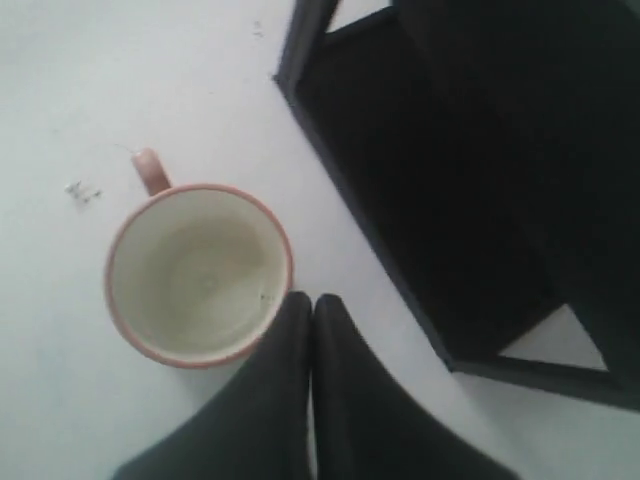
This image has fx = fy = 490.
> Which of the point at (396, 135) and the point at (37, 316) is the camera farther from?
the point at (396, 135)
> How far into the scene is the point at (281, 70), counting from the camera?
0.336 m
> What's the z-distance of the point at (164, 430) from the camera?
0.283 m
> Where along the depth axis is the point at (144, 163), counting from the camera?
0.316 m
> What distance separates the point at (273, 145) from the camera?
0.338 m
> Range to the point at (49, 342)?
0.286 m
